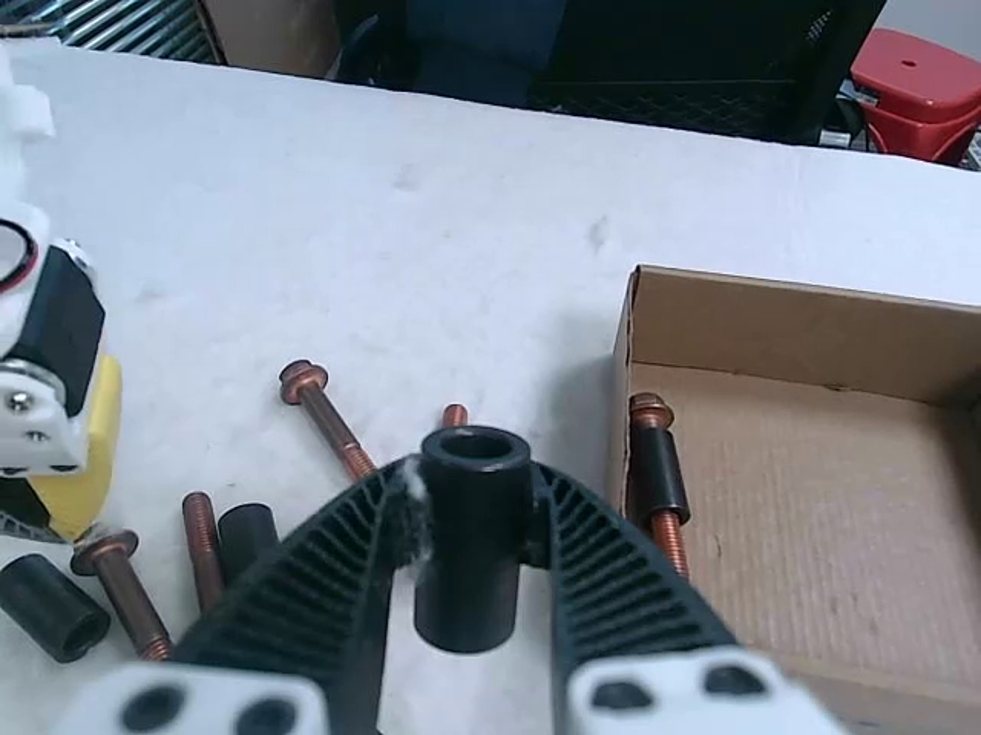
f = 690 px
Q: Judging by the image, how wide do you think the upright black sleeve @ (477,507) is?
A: around 17 mm
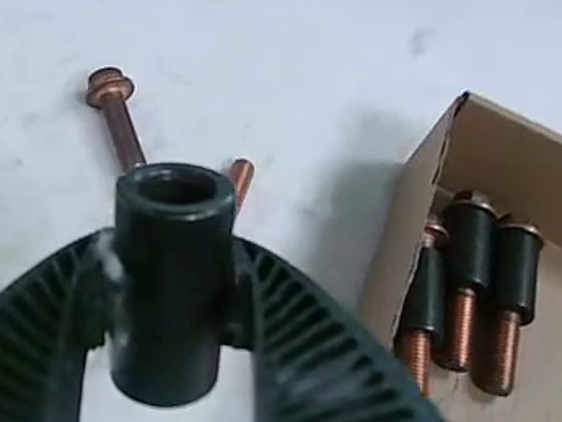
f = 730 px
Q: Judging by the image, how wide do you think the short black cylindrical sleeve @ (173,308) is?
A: around 20 mm
